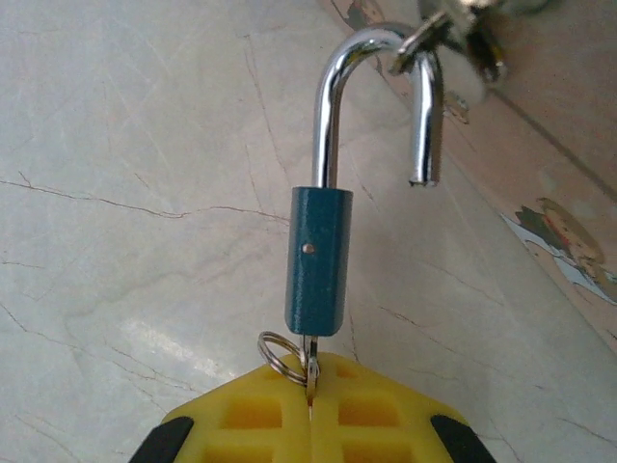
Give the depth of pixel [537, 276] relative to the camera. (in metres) 0.098 metres
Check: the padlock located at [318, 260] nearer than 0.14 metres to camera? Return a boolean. true
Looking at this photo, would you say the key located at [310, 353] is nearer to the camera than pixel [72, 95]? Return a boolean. true
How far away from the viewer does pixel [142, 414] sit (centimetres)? 12.4 centimetres
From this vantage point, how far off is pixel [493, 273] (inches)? 4.0 inches
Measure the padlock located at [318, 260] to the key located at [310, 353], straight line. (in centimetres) 2.1 centimetres
